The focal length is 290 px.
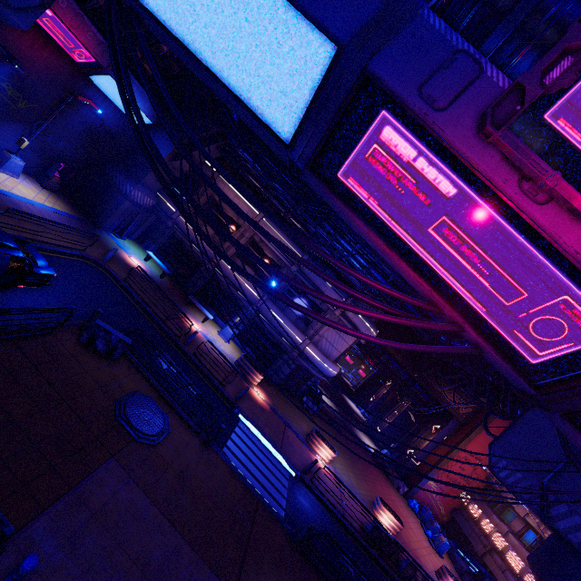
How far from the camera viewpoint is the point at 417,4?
3307mm

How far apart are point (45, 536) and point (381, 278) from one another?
15.2 metres

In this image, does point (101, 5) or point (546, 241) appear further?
point (101, 5)

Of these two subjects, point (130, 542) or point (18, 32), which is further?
point (18, 32)

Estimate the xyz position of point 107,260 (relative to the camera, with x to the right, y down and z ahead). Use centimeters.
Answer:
(-1097, -177, 1742)

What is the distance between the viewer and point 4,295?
384 inches

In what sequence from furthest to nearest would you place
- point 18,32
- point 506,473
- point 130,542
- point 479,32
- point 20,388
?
point 18,32, point 506,473, point 20,388, point 130,542, point 479,32

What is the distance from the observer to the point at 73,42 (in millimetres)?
14086

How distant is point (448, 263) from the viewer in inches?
156

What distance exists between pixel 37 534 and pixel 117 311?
33.3 ft

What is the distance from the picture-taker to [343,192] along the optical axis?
432 centimetres

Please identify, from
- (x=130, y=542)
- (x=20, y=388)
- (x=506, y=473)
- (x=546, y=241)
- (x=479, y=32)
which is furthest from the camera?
(x=506, y=473)

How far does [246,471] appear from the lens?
1265 centimetres

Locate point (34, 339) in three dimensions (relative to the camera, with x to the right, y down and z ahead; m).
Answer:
(-8.01, 1.54, 9.07)

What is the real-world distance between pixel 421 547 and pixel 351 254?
74.8 feet

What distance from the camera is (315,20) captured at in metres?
3.44

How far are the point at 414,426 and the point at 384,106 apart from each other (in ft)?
133

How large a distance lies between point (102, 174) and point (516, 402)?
98.3ft

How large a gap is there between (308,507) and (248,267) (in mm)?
16706

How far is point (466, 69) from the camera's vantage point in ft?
10.7

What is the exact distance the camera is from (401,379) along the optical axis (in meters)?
34.8

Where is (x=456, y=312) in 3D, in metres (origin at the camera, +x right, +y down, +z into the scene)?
(2.36, 0.32, 4.13)
